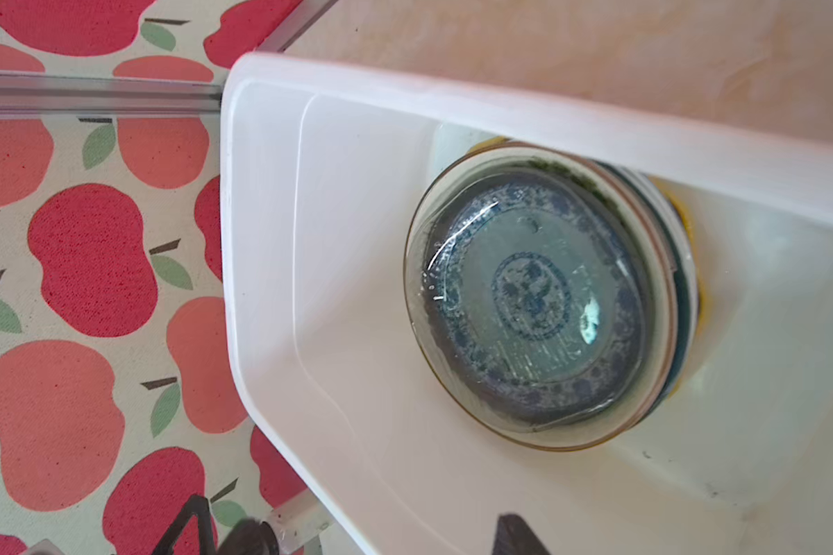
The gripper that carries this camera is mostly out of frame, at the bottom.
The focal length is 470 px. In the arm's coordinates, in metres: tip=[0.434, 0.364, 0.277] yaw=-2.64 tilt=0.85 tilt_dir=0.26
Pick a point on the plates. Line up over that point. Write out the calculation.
Plates: pixel (532, 304)
Where the gripper would land: (701, 306)
Offset right in the image ≈ -0.082 m
Offset up in the image ≈ -0.015 m
Image right, in the arm's axes = (cos(yaw), sin(yaw)) = (cos(-2.64), sin(-2.64)) = (-0.877, -0.481)
Image up, in the arm's axes = (-sin(yaw), cos(yaw)) = (0.481, -0.877)
Move = offset right * image right + offset up * image up = -0.082 * (-0.877, -0.481) + (-0.015) * (0.481, -0.877) = (0.065, 0.053) m
Target = tip + move = (0.434, 0.364) + (0.065, 0.053) = (0.499, 0.417) m
Distance to move = sqrt(0.065^2 + 0.053^2) = 0.084 m
Lined up to begin with (within 0.02 m)? 0.084 >= 0.02, so no
